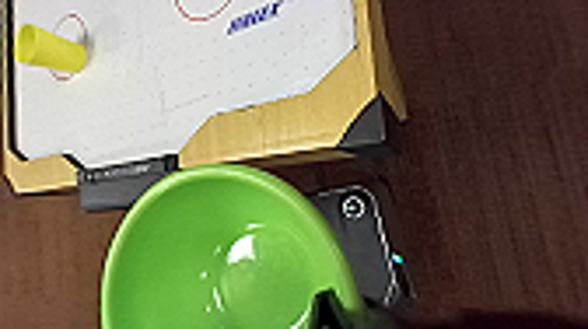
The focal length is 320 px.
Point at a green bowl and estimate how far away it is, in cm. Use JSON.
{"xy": [229, 264], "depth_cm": 18.3}
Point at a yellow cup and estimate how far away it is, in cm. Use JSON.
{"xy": [50, 47], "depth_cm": 52.7}
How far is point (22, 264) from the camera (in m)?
2.093
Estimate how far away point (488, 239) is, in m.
0.920
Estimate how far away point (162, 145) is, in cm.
46.8
